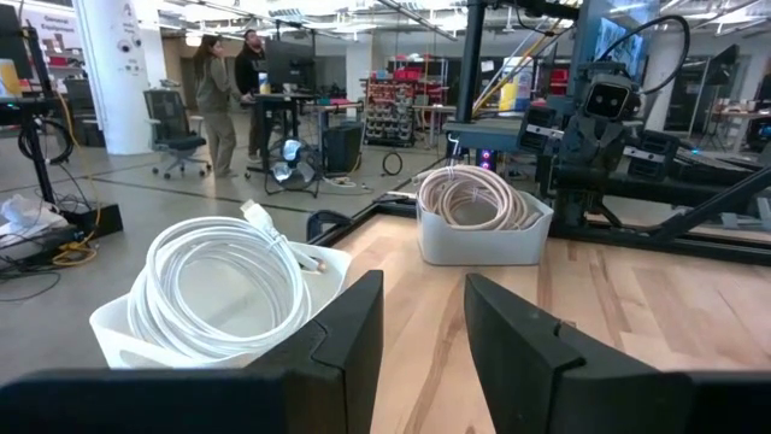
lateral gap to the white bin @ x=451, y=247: 7.3 centimetres right
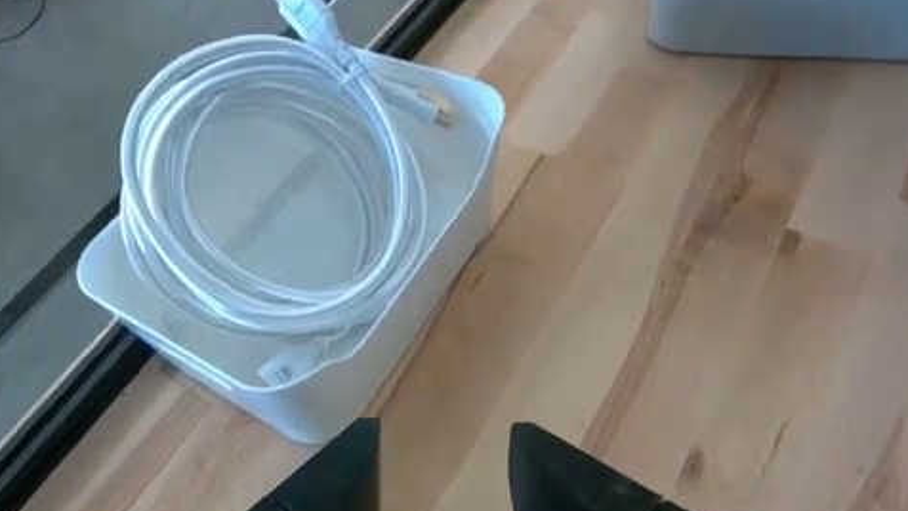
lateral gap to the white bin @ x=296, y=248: 6.6 centimetres left
